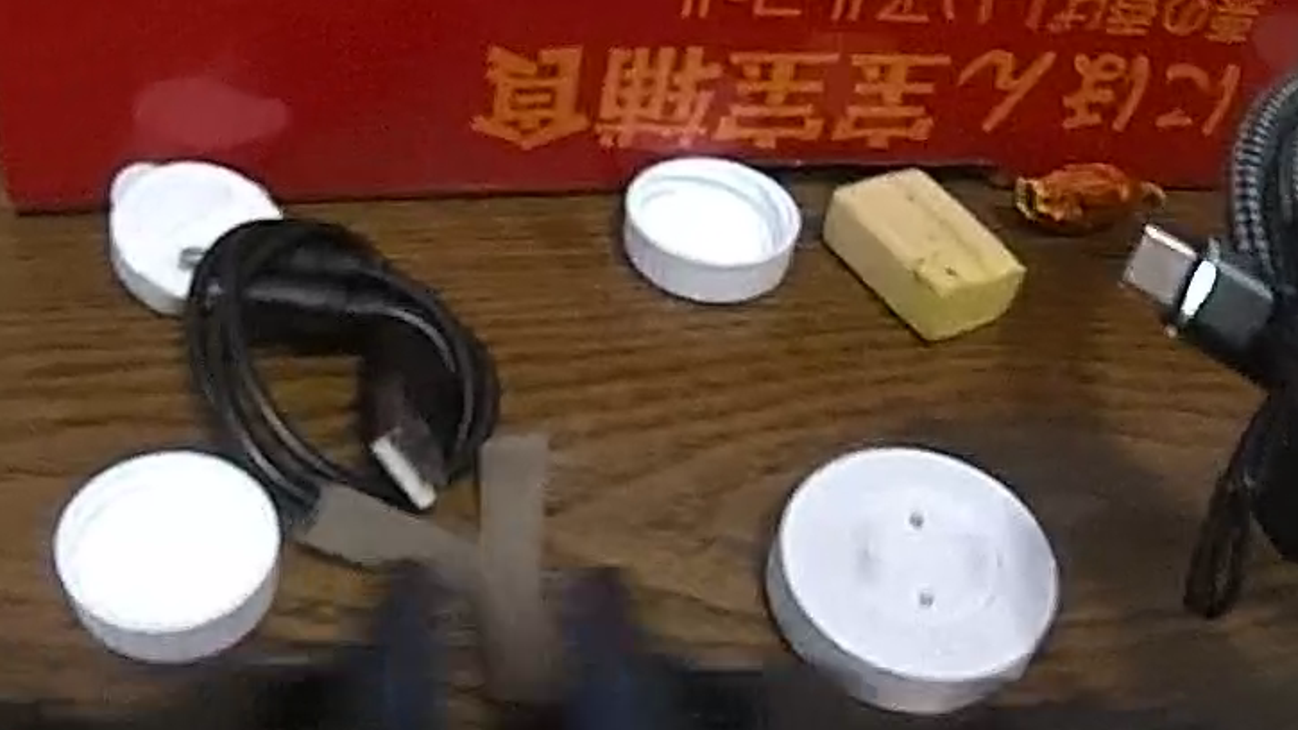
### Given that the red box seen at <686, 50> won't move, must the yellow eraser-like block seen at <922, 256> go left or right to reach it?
left

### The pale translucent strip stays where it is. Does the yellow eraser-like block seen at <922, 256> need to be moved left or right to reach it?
left

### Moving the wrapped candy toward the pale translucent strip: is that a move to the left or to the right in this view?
left

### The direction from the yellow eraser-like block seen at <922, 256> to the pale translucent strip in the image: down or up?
down

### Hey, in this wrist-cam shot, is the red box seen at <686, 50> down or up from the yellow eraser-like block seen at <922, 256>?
up

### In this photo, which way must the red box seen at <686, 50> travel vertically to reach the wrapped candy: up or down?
down

